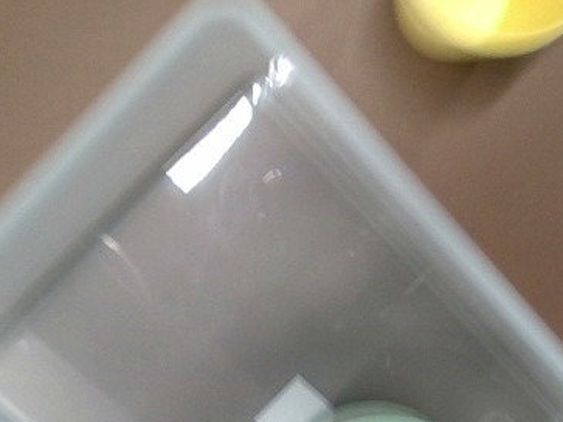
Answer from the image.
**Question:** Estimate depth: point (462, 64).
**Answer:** I'd say 29.7cm.

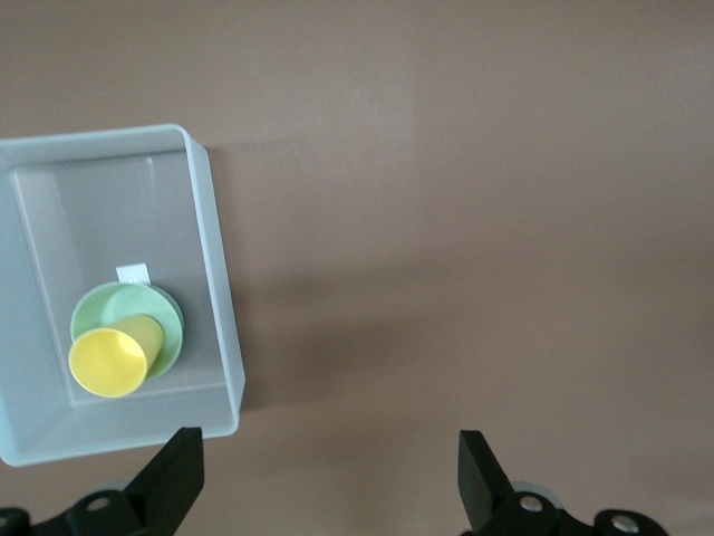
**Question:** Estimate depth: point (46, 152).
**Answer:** I'd say 43.4cm.

